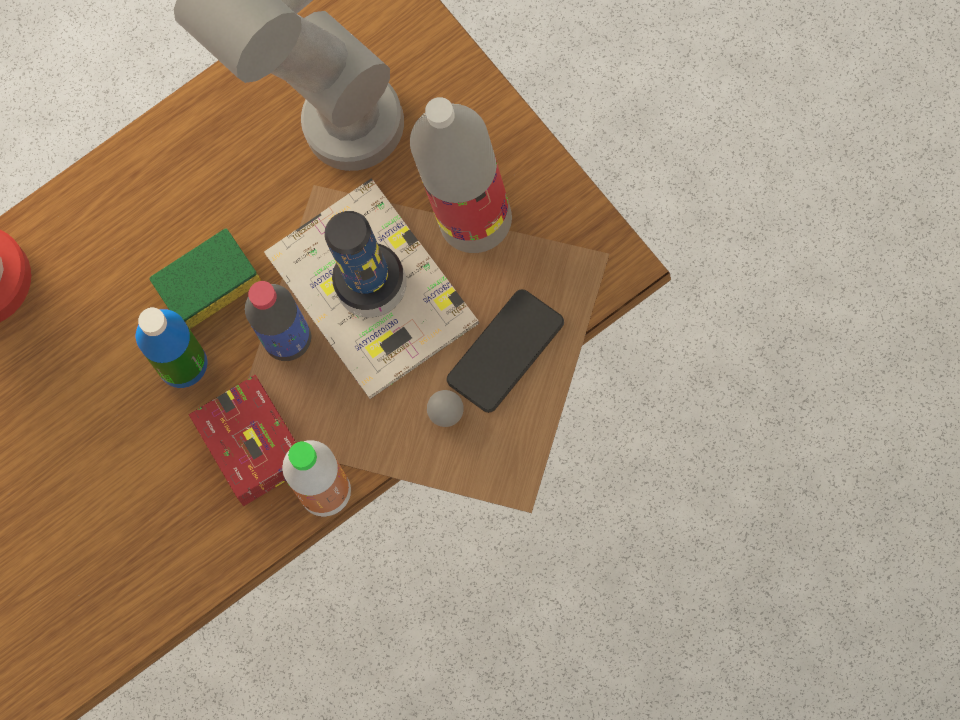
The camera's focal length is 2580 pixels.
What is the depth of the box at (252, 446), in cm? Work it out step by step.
Physical span ≈ 12.6 cm
Edges: (222, 395), (276, 486)
Apparent span = √((276 − 222)² + (486 − 395)²) = 106 px
Distance = focal length × physical span / apparent span = 2580 × 12.6 / 106 = 306.7 cm
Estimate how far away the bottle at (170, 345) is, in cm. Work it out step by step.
Physical span ≈ 5.7 cm
Edges: (149, 361), (190, 332)
Apparent span = √((190 − 149)² + (361 − 332)²) = 50 px
Distance = focal length × physical span / apparent span = 2580 × 5.7 / 50 = 294.1 cm
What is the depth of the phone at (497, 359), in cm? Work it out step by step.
Physical span ≈ 14.5 cm
Edges: (466, 398), (543, 303)
Apparent span = √((543 − 466)² + (398 − 303)²) = 122 px
Distance = focal length × physical span / apparent span = 2580 × 14.5 / 122 = 306.6 cm
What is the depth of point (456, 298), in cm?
304.8
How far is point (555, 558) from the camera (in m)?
3.77
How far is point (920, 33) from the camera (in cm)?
397.7
